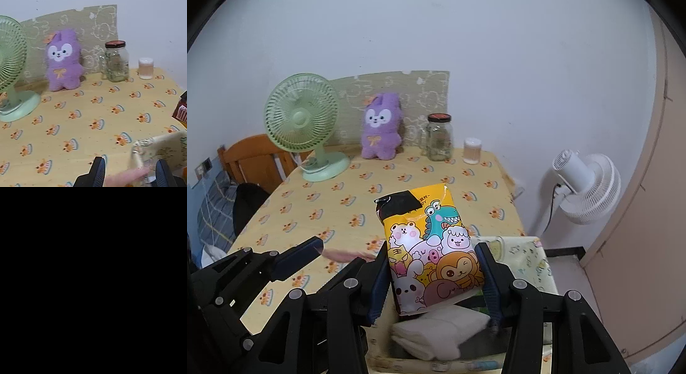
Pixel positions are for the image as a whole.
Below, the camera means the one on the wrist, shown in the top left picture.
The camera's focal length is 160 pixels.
Query: How far away does the spot at pixel (119, 43) sit from the point where this was shot (centimeters)? Just the number.
Result: 53
Query: Depth-wise, the yellow patterned table at pixel (63, 125) or the small cup at pixel (146, 68): which comes first?
Result: yellow patterned table
Query: Camera distance of the spot at pixel (70, 104) (centimeters)? Just the number.
Result: 50
Query: Can you tell if the spot at pixel (108, 131) is more than 26 cm away from the camera?
Result: yes
Query: hey which is further back, the spot at pixel (98, 112) or the spot at pixel (107, 20)
Result: spot at pixel (107, 20)
Query: Tell me how far into the scene the purple plush at pixel (63, 61) sits, measured from the camera. (in centimeters) Just the number.
Result: 56
